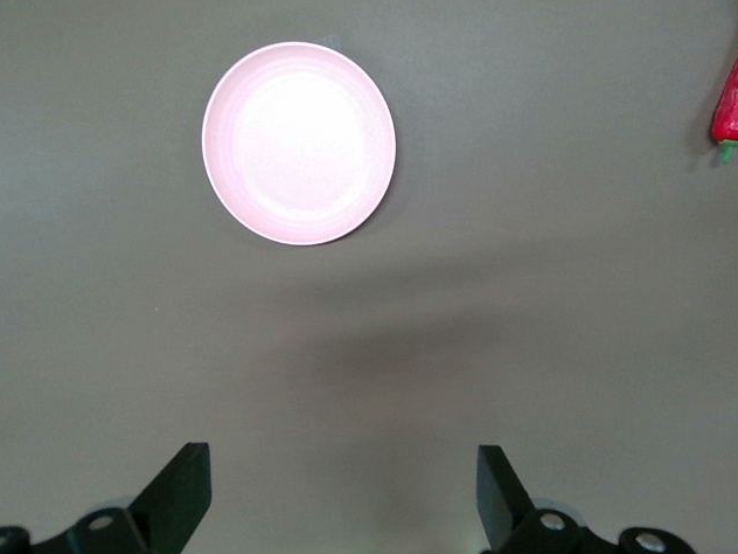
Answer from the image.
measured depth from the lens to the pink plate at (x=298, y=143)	47.0cm.
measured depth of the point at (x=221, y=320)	53.0cm.
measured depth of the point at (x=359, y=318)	51.9cm.
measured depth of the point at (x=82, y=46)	46.9cm.
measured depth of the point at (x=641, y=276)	48.9cm.
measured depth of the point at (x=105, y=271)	52.5cm.
